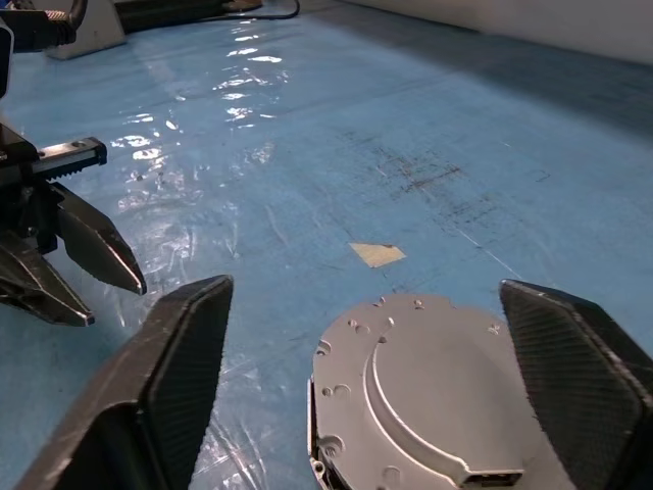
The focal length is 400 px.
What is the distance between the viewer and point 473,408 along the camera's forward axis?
11.1 cm

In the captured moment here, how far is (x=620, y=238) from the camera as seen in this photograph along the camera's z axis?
0.248 m

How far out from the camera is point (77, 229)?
6.91 inches

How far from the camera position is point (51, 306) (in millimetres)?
141

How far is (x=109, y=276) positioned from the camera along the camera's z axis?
16.9 centimetres

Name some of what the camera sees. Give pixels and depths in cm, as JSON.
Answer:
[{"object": "lid", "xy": [439, 383], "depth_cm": 11.8}]

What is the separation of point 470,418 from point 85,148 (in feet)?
0.659

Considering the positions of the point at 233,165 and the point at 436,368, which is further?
the point at 233,165

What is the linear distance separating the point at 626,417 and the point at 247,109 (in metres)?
0.446

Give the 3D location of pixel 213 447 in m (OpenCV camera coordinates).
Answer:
(-0.045, 0.083, 0.167)

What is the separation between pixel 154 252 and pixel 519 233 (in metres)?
0.237

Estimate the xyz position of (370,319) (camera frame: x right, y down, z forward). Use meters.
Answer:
(0.018, 0.026, 0.149)

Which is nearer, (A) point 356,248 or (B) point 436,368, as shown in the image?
(B) point 436,368

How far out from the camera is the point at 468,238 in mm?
256

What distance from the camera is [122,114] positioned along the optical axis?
458 mm

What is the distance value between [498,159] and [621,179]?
8.7cm

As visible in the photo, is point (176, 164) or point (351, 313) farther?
point (176, 164)

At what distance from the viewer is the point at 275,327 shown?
0.696ft
